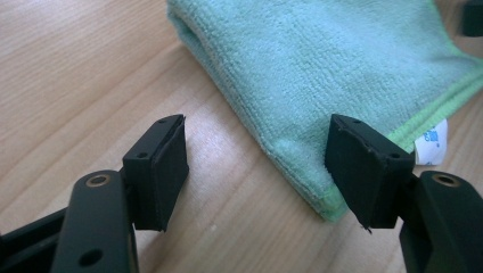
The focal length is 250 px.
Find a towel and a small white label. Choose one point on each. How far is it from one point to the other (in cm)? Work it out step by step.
Towel: pixel (304, 59), depth ≈ 10.3 cm
Small white label: pixel (430, 143), depth ≈ 10.3 cm
Gap in the image plane ≈ 6.4 cm
Depth gap = 10.3 − 10.3 = 0.0 cm
Straight-line distance = √(gap in the image plane² + depth gap²) = √(6.4² + 0.0²) = 6.4 cm
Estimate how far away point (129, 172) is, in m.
0.067
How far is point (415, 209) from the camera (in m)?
0.063
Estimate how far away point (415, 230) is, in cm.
6.3
